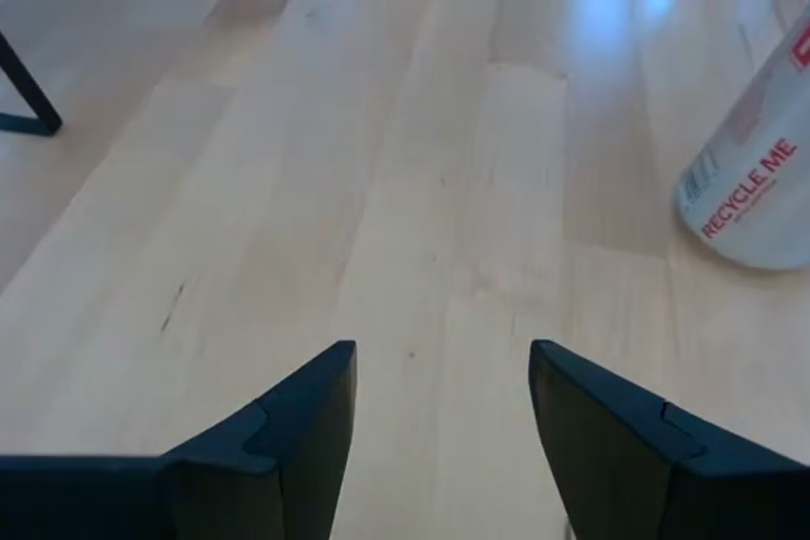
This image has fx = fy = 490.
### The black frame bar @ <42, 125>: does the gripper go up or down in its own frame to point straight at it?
up

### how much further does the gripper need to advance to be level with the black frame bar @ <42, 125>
6.5 inches

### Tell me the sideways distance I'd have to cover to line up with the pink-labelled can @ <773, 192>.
5.2 inches to the right

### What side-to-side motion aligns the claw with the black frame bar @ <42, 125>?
7.7 inches to the left

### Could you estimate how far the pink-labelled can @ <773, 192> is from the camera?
7.1 inches

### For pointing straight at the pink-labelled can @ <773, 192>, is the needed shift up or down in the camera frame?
up

